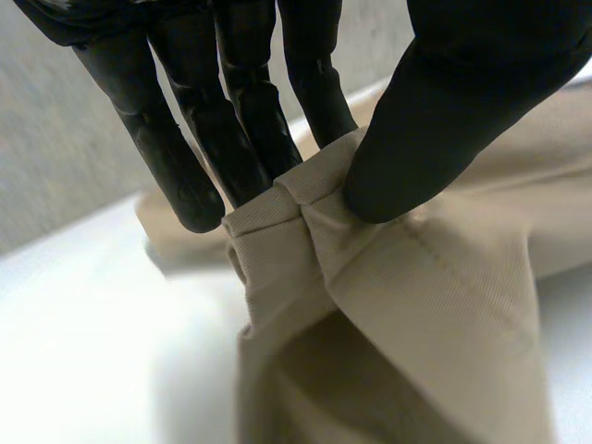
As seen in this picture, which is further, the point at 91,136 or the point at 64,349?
the point at 91,136

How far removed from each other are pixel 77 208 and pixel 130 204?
88 millimetres

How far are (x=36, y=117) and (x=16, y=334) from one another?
328 millimetres

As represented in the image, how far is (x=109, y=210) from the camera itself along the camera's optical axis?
599 millimetres

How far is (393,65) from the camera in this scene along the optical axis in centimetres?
85.2

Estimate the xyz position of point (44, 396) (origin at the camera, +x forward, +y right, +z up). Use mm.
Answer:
(300, -210, -143)

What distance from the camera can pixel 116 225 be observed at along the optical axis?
538 millimetres

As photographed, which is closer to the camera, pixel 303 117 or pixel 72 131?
pixel 72 131

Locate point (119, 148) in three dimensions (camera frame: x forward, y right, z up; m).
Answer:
(0.601, -0.295, 0.128)

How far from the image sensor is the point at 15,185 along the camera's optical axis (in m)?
0.541

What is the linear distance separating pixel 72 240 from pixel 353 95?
2.024 ft

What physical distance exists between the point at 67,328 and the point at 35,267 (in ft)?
0.614

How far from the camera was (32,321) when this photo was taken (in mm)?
392

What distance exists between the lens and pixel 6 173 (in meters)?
0.533

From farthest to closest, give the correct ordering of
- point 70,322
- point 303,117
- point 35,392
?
point 303,117 → point 70,322 → point 35,392

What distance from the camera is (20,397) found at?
12.00 inches

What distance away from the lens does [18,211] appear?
553 mm

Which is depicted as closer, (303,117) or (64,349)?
(64,349)

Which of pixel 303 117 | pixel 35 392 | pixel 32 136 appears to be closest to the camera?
pixel 35 392

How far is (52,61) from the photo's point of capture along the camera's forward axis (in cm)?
52.5

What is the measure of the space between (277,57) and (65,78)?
366 millimetres

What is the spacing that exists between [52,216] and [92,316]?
29.2 cm

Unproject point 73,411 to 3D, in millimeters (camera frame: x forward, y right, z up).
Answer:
(280, -174, -145)
